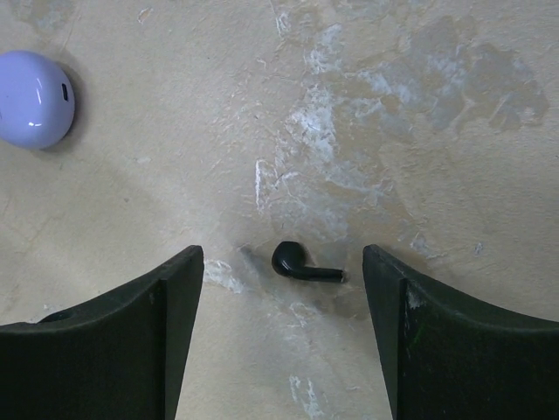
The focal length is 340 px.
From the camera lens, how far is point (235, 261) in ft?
0.562

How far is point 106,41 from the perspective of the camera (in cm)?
17.7

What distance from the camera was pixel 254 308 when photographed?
17.2 centimetres

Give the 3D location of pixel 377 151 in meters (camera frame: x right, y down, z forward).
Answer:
(0.040, -0.027, 0.149)

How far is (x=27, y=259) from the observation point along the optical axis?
0.676 feet

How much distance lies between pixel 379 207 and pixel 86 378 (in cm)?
12.3

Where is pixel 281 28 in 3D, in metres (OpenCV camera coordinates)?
(-0.002, -0.084, 0.154)

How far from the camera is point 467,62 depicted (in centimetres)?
13.7

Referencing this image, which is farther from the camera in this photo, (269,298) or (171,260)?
(269,298)

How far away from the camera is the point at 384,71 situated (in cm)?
14.5

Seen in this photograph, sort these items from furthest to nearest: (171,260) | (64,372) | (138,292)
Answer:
(171,260), (138,292), (64,372)

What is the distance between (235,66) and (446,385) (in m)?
0.150

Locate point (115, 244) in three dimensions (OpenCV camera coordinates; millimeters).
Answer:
(-94, 17, 188)

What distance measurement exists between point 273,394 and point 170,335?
3.60 inches

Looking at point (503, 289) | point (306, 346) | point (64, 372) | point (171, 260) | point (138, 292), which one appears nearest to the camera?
point (64, 372)

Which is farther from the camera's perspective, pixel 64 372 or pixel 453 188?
pixel 453 188

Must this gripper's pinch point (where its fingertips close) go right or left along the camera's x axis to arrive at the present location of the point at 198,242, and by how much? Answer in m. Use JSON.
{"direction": "left", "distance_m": 0.043}

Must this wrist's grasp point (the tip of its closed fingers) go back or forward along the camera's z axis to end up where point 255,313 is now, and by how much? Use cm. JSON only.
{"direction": "forward", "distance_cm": 2.2}

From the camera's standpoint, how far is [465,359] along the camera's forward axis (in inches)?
2.54

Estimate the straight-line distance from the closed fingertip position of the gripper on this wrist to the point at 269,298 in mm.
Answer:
33

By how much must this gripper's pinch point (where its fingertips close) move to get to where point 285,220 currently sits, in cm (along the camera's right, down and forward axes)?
(0.1, -1.3, 1.3)

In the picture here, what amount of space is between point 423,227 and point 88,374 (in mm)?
130

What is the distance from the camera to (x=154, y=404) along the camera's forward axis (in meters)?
0.094

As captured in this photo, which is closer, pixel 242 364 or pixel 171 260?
pixel 171 260

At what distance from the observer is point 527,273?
0.139 m

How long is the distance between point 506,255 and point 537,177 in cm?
3.4

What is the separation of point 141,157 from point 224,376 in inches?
4.84
